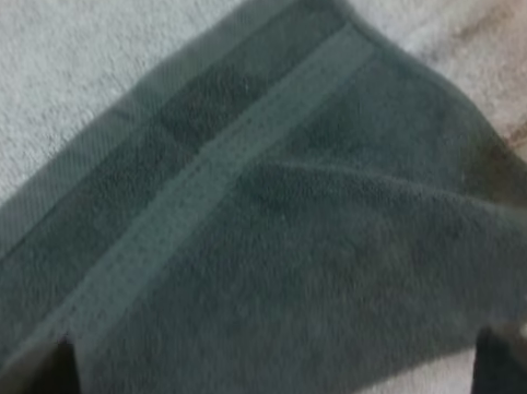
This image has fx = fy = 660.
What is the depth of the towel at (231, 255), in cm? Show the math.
Actual size ≈ 17.5 cm
Edges: (107, 112), (351, 392)
Size in pixels = √((351 - 107)² + (392 - 112)²) = 371 px
Depth = focal length × actual size / size in pixels = 660 × 17.5 / 371 = 31.1 cm
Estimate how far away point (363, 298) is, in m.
0.312
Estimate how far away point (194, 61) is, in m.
0.347
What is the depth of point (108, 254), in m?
0.293
